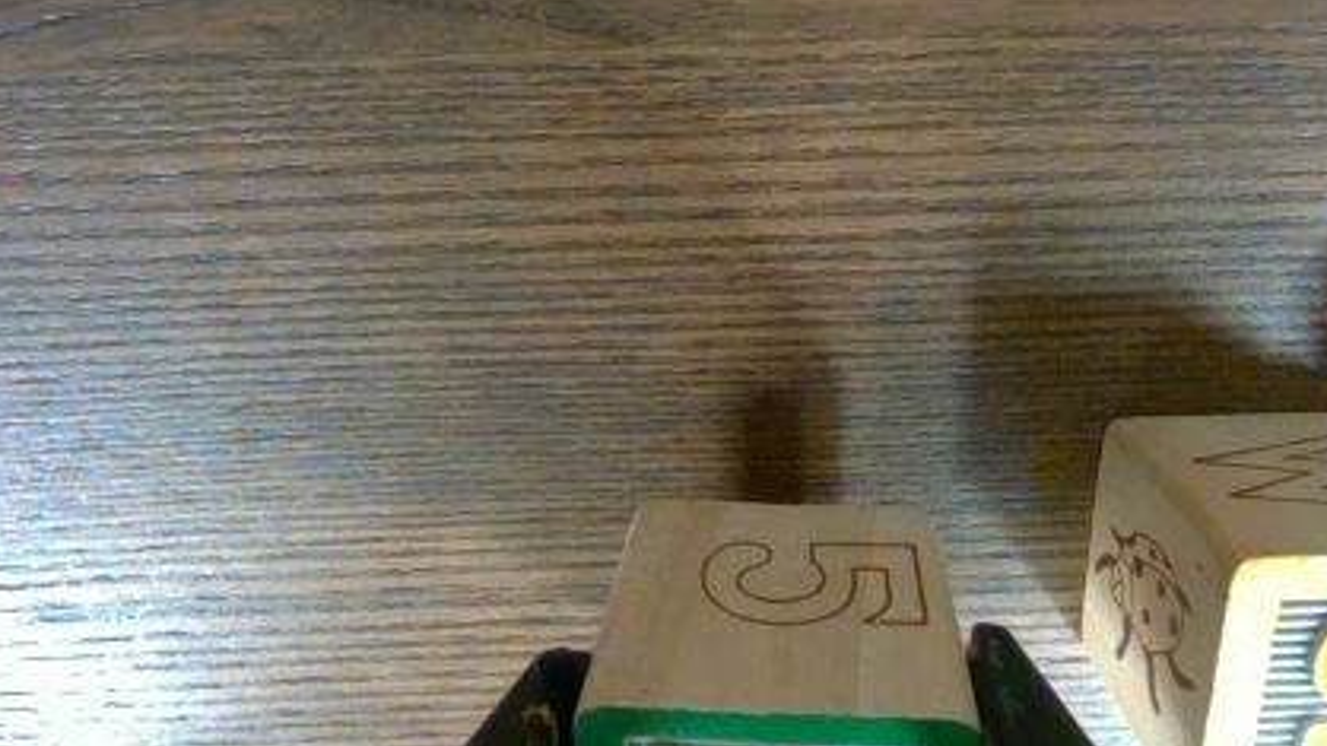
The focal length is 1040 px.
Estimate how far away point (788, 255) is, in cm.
10.9
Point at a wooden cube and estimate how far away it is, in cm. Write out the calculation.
Location: (773, 731)
Edges: (582, 706), (973, 706)
Size in pixels = 973 - 582 = 391 px
Physical size: about 2.9 cm
Depth = focal length * physical size / size in pixels = 1040 * 2.9 / 391 = 7.7 cm
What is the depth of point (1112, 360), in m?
0.114
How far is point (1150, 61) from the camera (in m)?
0.104
